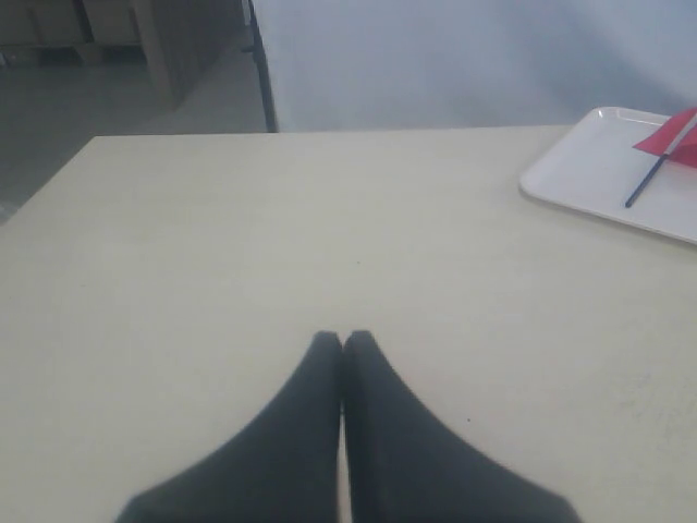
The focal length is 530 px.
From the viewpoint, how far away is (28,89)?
112.64 inches

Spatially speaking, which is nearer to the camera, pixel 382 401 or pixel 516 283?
pixel 382 401

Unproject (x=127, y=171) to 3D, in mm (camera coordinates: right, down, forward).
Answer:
(-244, -74, 603)

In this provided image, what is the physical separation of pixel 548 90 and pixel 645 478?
61.4cm

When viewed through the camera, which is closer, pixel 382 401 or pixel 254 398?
pixel 382 401

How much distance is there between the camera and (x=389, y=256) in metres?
0.45

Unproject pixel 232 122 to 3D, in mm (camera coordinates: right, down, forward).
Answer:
(-495, -498, 2333)

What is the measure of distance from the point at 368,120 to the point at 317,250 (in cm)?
43.2

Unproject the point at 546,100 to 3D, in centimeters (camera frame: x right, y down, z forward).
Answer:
(29.0, -19.8, 78.4)

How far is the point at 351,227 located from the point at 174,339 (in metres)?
0.18

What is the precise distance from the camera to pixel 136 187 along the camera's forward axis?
0.57 m

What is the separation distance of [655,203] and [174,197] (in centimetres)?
45.6

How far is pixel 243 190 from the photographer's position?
0.56 m

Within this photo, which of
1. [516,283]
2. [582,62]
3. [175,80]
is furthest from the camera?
[175,80]

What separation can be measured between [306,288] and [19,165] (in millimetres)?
2169

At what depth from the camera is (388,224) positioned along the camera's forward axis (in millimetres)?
488

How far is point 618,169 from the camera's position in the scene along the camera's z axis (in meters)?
0.54

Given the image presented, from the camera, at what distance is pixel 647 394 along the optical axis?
322mm

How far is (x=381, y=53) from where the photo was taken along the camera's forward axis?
0.78m

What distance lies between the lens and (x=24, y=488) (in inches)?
11.71

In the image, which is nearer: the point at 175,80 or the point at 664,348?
the point at 664,348

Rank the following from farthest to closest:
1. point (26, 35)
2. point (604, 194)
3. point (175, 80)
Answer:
point (26, 35), point (175, 80), point (604, 194)

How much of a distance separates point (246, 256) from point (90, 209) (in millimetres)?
193
